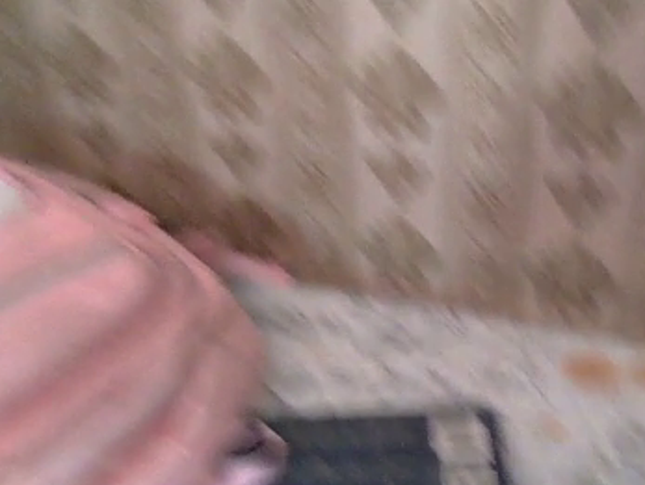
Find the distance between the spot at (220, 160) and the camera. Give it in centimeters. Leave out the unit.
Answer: 63
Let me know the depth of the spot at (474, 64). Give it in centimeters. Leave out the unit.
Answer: 50
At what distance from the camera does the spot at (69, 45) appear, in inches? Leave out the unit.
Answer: 25
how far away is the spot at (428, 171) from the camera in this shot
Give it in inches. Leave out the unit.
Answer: 22
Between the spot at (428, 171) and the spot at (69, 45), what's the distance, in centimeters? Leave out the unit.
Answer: 32
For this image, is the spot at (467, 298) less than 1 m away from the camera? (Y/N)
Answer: Y
